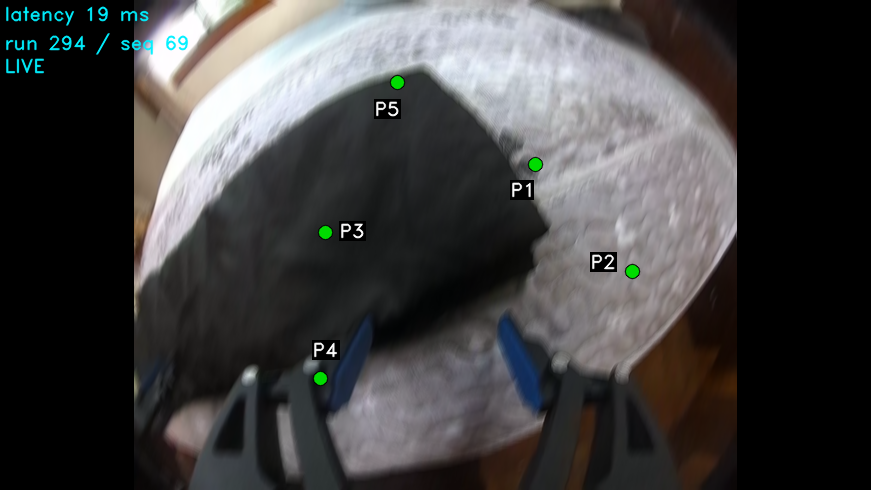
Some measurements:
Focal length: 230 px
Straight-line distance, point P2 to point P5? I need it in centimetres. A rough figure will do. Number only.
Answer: 25
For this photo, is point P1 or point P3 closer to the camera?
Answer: point P3
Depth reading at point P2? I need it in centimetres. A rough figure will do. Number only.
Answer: 12
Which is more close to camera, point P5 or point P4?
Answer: point P4
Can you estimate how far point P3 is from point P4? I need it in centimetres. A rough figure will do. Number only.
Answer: 9
